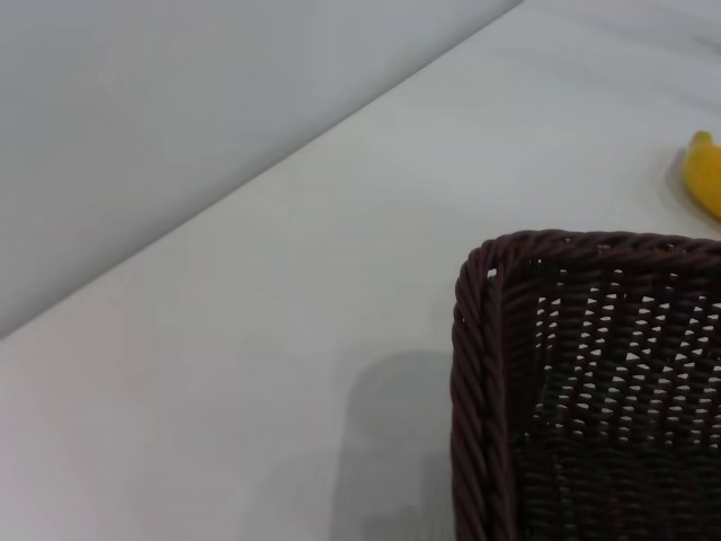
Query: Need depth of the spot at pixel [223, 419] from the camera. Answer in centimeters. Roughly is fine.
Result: It's 35 cm away.
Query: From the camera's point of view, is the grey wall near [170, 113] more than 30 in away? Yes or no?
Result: No.
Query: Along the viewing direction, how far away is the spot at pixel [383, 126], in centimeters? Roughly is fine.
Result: The spot at pixel [383, 126] sits about 56 cm away.
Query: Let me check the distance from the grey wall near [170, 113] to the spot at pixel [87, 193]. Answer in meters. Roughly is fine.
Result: Just about 0.07 m.
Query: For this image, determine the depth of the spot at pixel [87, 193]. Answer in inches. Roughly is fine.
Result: The depth is 16 in.
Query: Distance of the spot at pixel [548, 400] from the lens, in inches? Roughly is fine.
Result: I'd say 14 in.
